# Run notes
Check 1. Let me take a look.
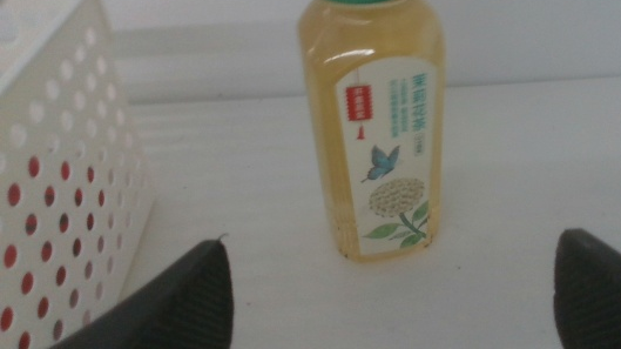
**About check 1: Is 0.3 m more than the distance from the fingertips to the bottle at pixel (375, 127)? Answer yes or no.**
yes

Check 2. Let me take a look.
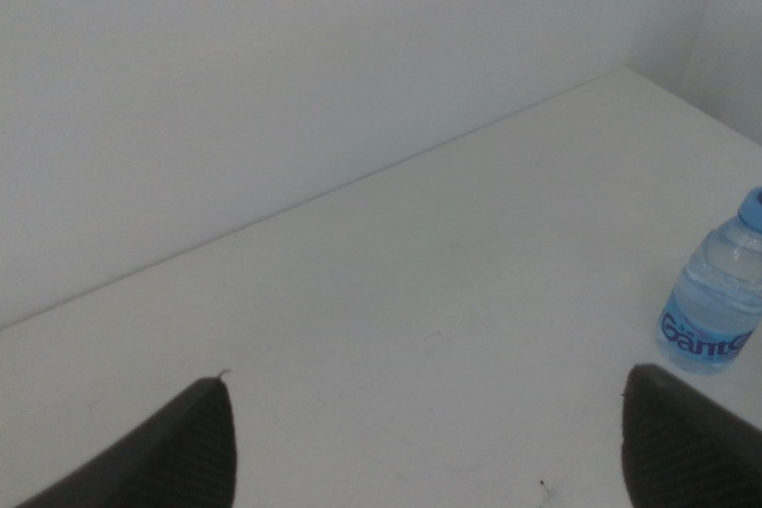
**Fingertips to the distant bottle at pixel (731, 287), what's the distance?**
The distant bottle at pixel (731, 287) sits 0.384 m from the gripper's fingertips.

